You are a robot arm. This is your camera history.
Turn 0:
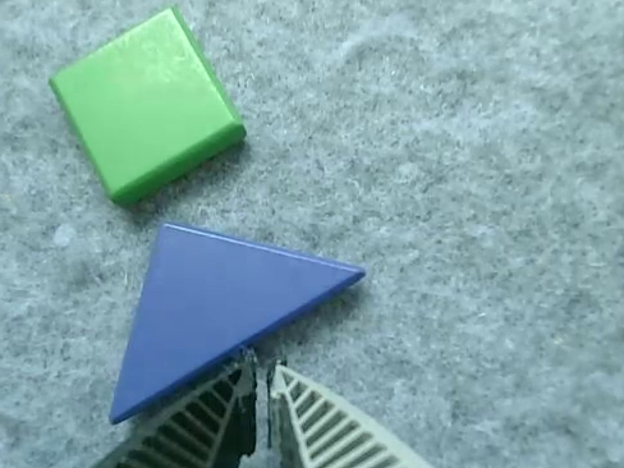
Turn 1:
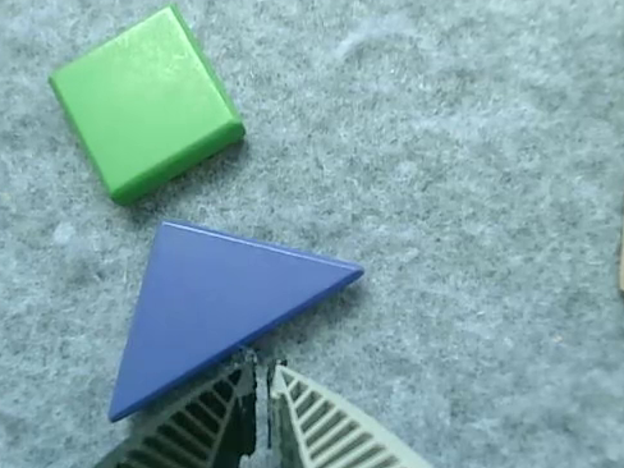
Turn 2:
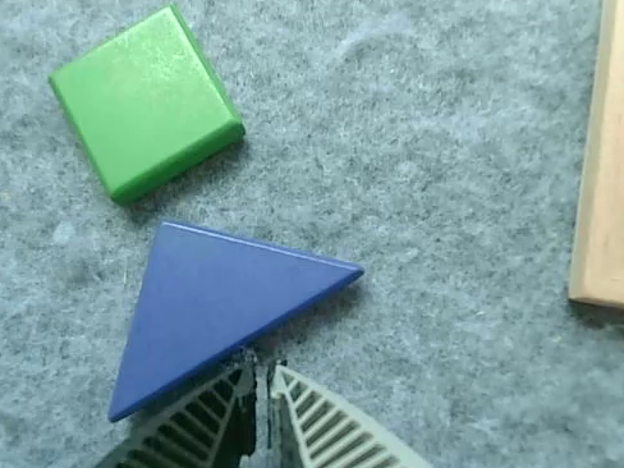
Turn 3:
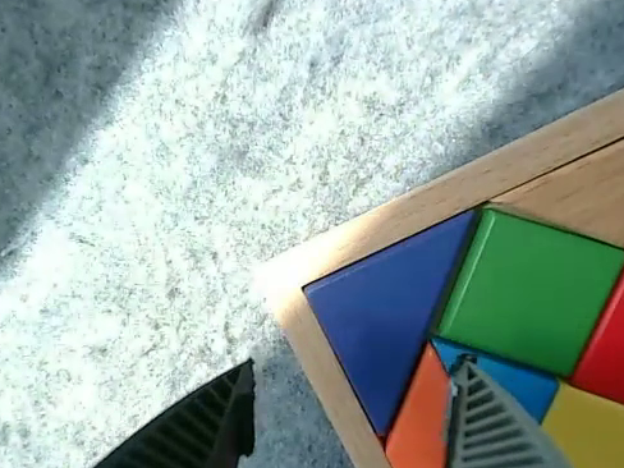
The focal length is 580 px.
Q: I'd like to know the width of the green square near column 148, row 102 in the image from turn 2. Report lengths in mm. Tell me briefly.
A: 34 mm, roughly.
